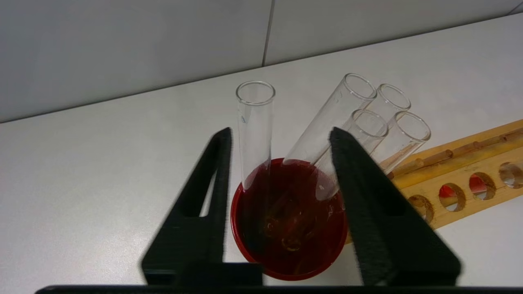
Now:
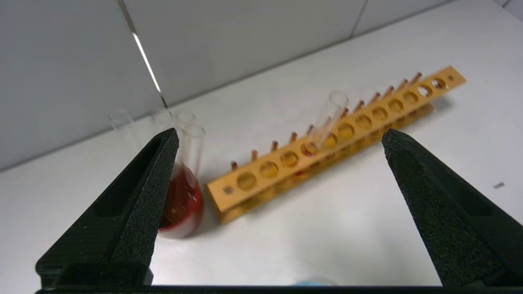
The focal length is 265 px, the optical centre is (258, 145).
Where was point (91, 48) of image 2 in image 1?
out of view
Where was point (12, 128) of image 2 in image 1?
[66, 59]
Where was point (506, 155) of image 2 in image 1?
out of view
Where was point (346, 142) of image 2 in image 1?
out of view
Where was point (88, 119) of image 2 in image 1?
[165, 63]
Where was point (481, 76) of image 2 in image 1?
out of view
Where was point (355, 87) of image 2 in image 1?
[515, 84]
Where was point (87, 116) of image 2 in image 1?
[166, 58]
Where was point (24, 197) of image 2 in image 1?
[69, 156]
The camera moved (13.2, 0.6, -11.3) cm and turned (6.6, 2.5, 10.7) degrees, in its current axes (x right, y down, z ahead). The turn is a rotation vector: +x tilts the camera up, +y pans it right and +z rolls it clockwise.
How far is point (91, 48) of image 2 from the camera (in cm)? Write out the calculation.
Match in image 1: out of view, so can't triangulate
Estimated depth ≈ 30.2 cm
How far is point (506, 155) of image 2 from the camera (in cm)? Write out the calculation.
Match in image 1: out of view, so can't triangulate
Estimated depth ≈ 43.8 cm
